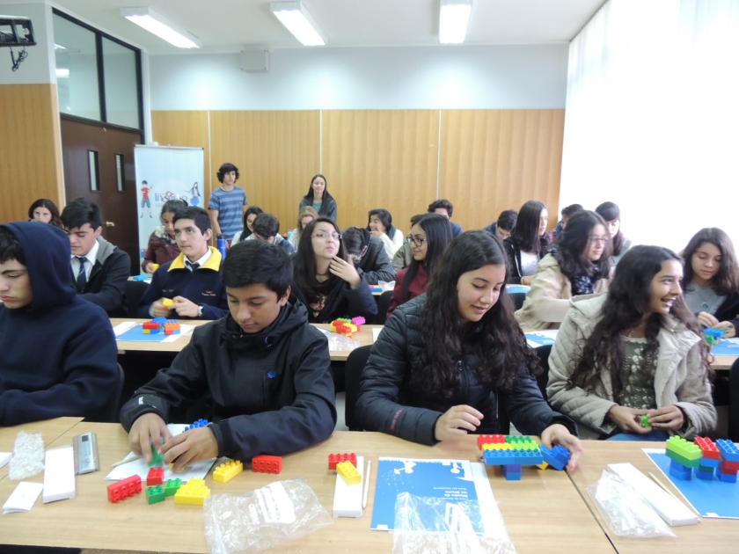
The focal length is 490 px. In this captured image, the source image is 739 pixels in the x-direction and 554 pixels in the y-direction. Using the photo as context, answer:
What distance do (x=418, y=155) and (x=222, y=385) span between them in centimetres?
660

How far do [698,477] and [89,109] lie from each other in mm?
7891

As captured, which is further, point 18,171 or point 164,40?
point 164,40

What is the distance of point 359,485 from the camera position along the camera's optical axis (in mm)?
1252

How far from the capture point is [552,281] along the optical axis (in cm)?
298

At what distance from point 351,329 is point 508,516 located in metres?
1.70

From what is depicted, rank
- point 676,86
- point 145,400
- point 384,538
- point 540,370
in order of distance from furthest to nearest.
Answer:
point 676,86 → point 540,370 → point 145,400 → point 384,538

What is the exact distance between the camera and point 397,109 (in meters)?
7.58

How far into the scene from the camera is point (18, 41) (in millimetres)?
3188

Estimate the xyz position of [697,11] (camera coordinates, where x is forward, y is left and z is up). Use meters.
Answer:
(3.59, -2.42, 1.96)

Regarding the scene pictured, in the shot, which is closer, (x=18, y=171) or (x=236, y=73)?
(x=18, y=171)

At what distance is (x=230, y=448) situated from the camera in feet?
4.30

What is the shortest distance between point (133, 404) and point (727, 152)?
385cm

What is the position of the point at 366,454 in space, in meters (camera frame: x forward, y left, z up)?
(1.43, 0.01, -0.52)

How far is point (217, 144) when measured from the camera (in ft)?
26.3

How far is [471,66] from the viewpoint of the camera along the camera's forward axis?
734cm

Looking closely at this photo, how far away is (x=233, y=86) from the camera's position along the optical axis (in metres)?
7.80

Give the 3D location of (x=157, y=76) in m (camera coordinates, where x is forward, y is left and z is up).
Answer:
(8.00, 3.49, 3.31)

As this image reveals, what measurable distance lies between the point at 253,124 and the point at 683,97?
603cm

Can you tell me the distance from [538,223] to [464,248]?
3.01 meters

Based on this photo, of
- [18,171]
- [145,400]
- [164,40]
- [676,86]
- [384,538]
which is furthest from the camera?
[164,40]

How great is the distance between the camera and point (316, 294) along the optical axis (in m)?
3.23
